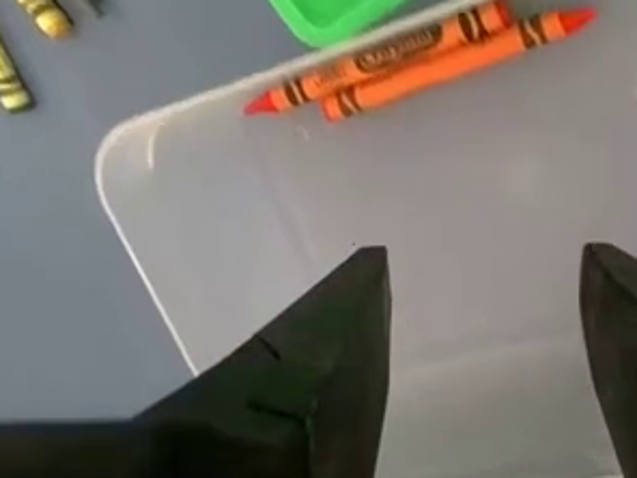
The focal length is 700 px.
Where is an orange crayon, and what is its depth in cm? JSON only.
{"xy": [545, 29], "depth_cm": 19.7}
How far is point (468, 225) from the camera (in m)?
0.234
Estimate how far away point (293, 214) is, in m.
0.247
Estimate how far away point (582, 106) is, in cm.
21.0
